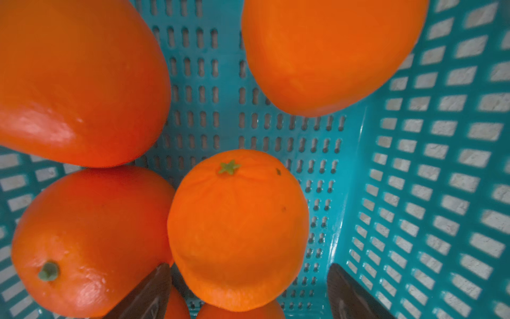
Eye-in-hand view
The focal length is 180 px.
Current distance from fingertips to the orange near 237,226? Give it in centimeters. I estimate 3.3 centimeters.
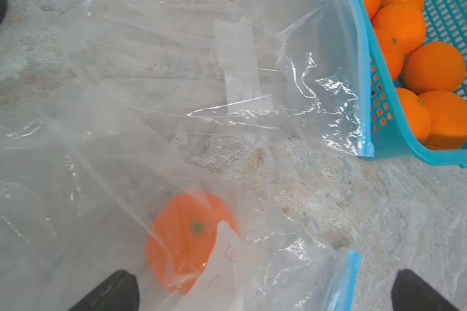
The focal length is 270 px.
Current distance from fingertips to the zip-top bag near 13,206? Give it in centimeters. I estimate 23.0 centimeters.
